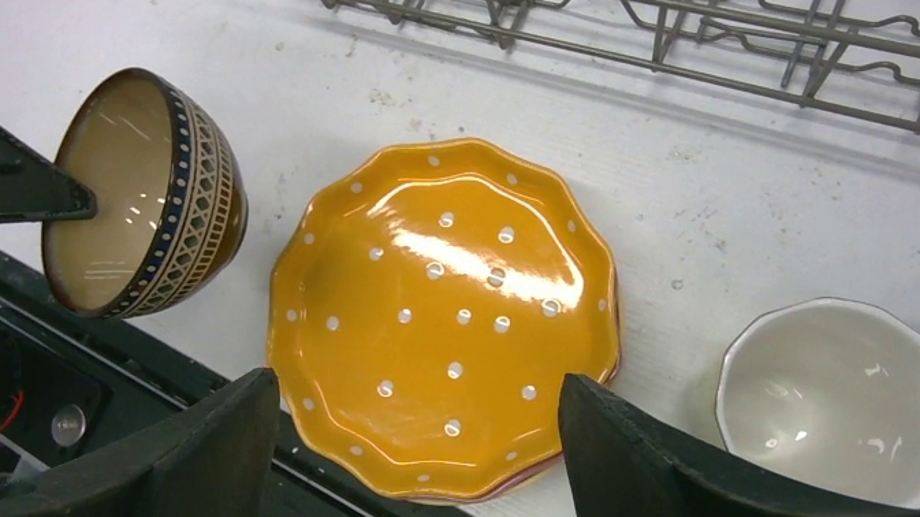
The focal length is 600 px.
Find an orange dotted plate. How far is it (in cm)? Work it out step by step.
Position in the image: (443, 308)
Edge pixels: (343, 466), (541, 169)
Span in the image = √((541 − 343)² + (466 − 169)²) = 357 px
Actual span ≈ 19.1 cm
Depth = focal length × actual span ÷ span in the image = 600 × 19.1 ÷ 357 = 32.1 cm
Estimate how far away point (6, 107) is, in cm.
51.8
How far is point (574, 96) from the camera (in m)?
0.39
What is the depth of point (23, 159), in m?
0.27
